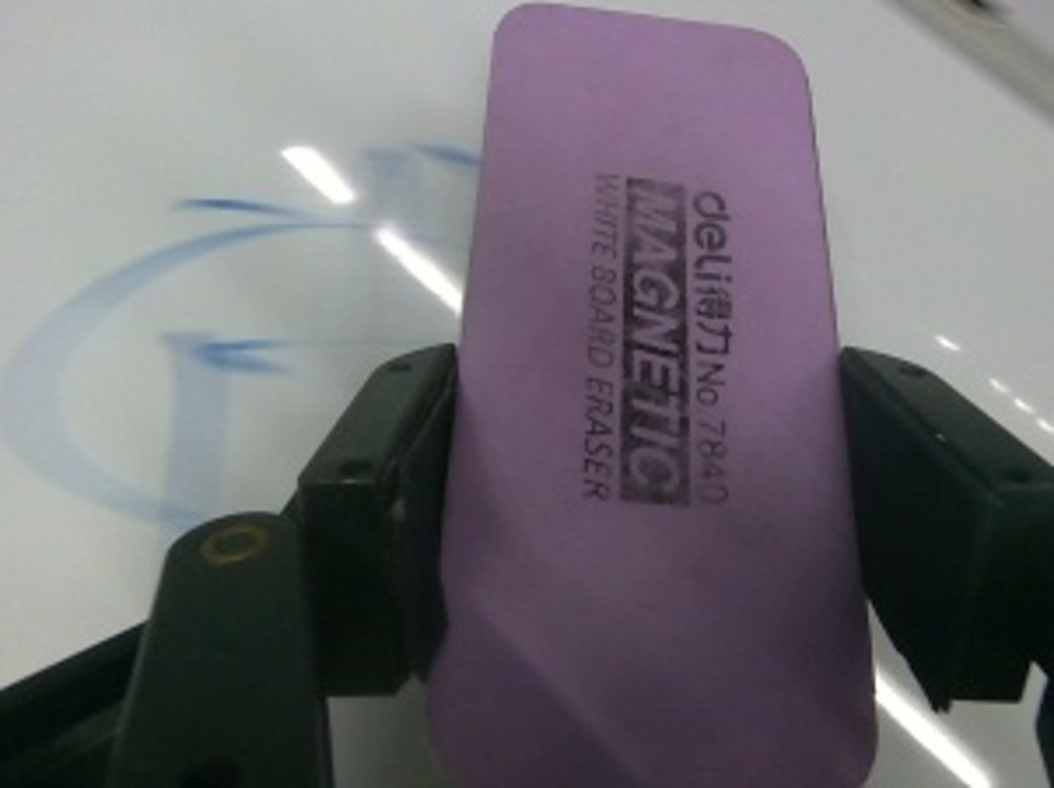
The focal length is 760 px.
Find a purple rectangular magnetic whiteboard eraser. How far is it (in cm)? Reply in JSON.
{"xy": [656, 653], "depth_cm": 7.7}
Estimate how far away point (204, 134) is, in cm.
12.9
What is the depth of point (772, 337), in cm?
8.8
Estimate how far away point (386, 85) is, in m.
0.139
